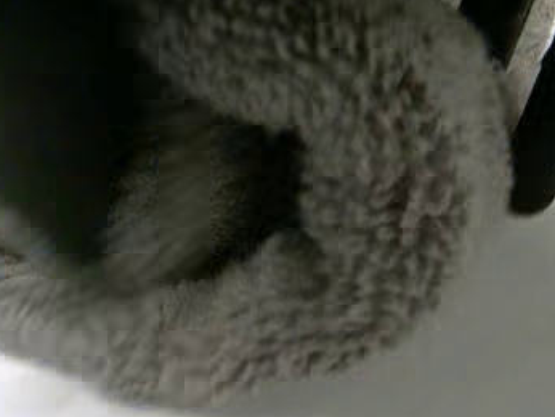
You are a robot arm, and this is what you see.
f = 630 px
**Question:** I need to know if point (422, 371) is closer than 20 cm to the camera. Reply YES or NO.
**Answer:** YES

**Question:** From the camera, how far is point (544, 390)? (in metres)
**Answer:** approx. 0.099 m

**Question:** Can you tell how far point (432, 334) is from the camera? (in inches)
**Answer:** approx. 4.5 in

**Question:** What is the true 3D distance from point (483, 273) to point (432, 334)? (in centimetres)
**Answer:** approx. 2.4 cm

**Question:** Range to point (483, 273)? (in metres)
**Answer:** approx. 0.130 m

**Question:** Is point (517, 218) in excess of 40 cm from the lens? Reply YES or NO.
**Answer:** NO

